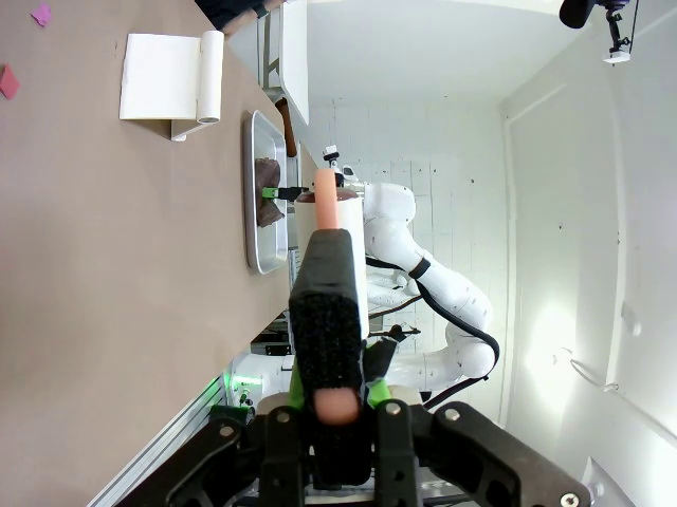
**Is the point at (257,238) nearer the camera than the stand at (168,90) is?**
No.

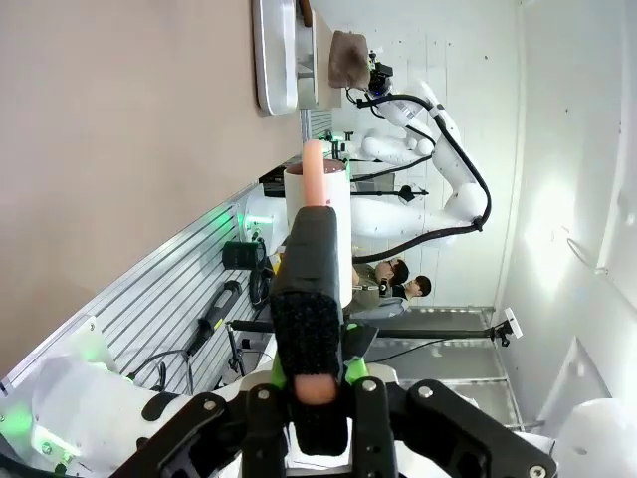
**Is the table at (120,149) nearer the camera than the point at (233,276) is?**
Yes.

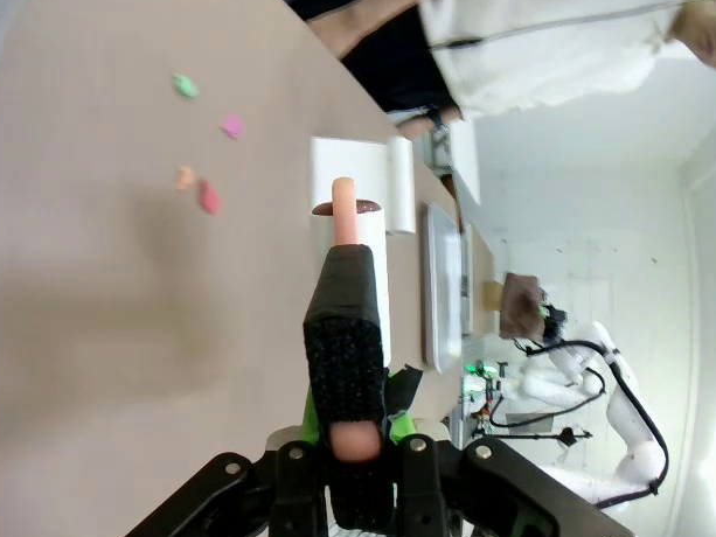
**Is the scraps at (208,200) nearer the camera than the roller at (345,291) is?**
No.

